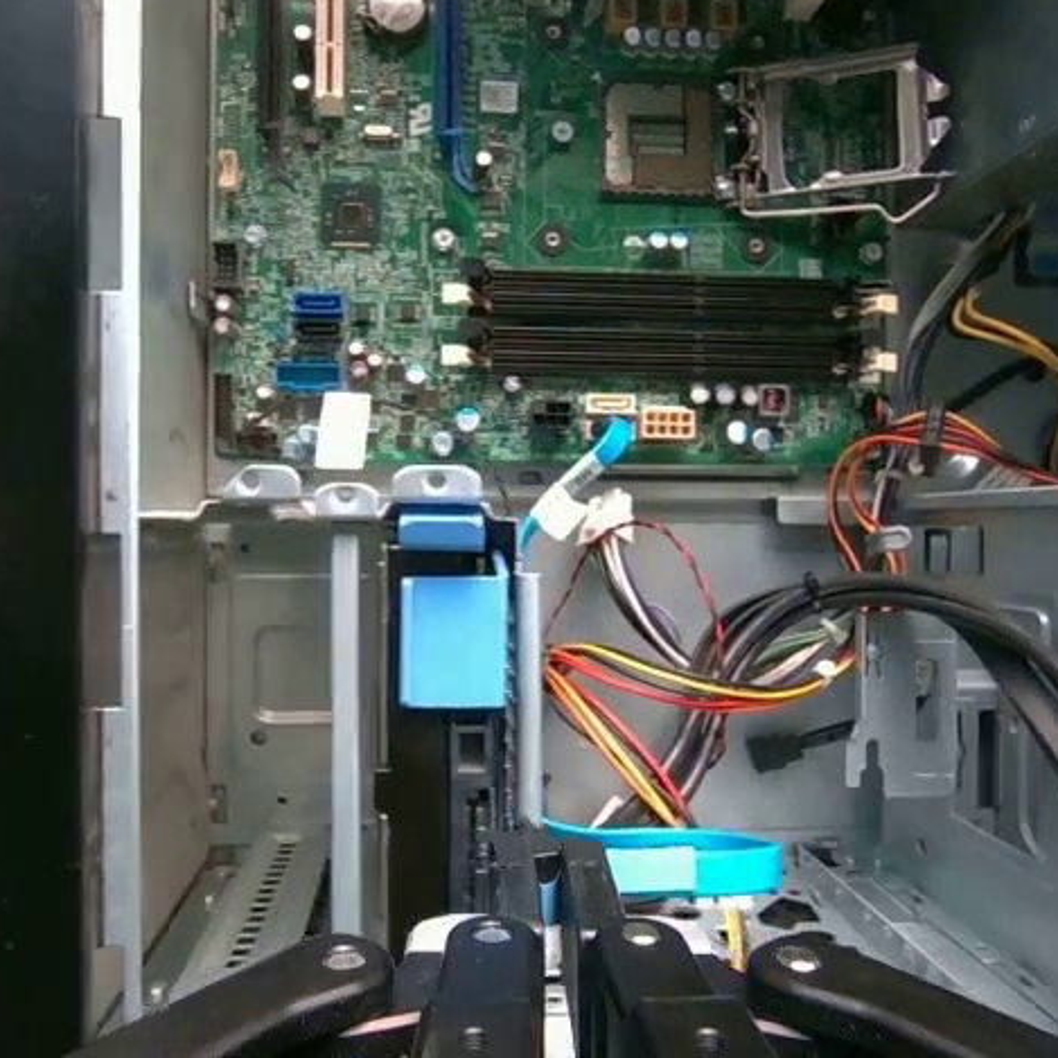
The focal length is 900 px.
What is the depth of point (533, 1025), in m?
0.089
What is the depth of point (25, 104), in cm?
15.4
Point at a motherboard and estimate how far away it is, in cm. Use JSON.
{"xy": [490, 222], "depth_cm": 31.7}
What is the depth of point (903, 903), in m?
0.304
